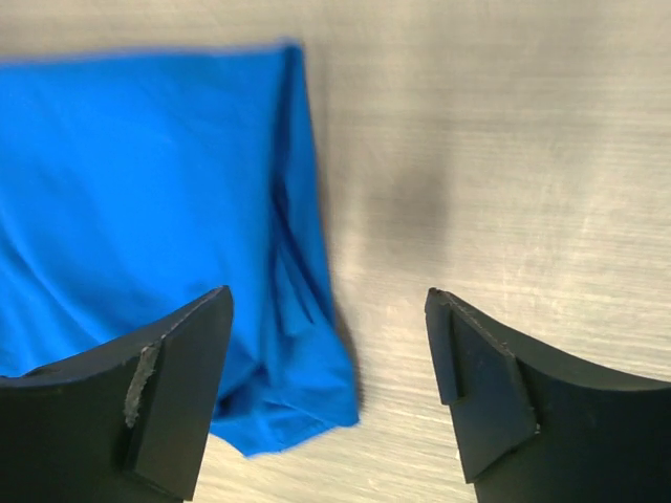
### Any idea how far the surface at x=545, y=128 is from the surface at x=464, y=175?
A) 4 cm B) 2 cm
A)

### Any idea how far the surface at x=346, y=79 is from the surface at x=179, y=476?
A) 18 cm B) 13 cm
A)

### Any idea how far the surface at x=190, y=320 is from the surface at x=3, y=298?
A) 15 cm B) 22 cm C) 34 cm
B)

